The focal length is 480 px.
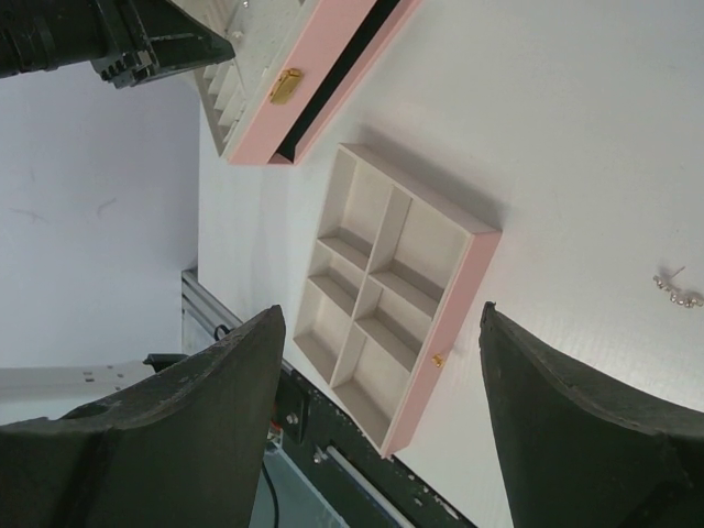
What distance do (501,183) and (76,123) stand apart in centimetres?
61.8

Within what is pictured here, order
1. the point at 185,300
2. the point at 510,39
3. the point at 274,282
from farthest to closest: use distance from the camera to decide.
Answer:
the point at 185,300 → the point at 274,282 → the point at 510,39

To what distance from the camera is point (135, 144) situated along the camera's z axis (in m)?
0.73

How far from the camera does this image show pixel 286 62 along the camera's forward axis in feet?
1.20

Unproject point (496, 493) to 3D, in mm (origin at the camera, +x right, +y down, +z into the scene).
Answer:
(108, 172, 346)

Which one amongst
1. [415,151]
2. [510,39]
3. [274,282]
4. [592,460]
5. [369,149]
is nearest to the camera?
[592,460]

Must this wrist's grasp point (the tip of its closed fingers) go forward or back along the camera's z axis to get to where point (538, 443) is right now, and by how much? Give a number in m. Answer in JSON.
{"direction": "back", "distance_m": 0.059}

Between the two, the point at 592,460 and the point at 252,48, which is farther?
the point at 252,48

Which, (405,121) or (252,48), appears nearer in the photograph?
(405,121)

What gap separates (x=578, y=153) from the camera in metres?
0.27

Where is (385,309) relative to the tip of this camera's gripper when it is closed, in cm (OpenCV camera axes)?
(2.1, 2.3, 26.6)

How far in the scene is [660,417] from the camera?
6.5 cm

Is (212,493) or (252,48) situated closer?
(212,493)

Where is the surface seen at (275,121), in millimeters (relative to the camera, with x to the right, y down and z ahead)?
(-67, -127, 429)

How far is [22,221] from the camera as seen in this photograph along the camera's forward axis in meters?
0.68

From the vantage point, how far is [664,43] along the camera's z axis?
0.741 ft

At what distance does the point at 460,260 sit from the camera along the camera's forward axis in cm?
31.1

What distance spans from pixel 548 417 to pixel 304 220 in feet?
1.47

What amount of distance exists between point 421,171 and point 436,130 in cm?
3.3

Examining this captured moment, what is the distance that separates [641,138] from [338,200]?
10.26 inches

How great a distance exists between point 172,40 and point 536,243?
31.4cm

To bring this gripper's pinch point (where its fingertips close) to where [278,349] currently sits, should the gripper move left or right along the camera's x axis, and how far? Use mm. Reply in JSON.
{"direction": "left", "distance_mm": 31}

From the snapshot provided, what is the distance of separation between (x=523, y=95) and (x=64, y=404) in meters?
0.47

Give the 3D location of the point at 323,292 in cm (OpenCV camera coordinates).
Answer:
(-2.6, 2.6, 45.0)

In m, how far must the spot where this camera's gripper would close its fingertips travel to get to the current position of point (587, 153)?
0.19

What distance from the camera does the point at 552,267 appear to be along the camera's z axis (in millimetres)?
289

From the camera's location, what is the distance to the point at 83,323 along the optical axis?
0.78m
